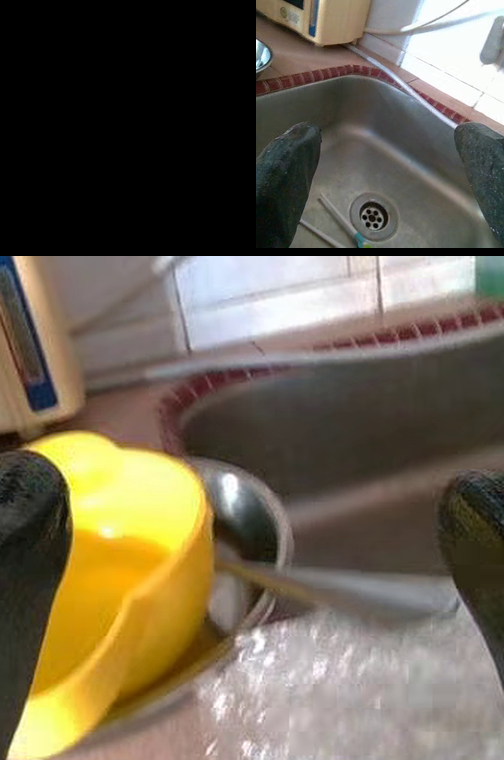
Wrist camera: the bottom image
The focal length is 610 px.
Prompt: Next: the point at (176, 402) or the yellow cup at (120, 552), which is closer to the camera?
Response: The yellow cup at (120, 552), I think.

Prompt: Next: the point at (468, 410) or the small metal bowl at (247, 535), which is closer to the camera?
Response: The small metal bowl at (247, 535), I think.

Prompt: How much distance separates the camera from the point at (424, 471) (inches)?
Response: 22 in, roughly.

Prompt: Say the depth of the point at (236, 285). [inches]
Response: 21 in or so.

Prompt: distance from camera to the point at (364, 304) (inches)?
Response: 23 in from the camera.

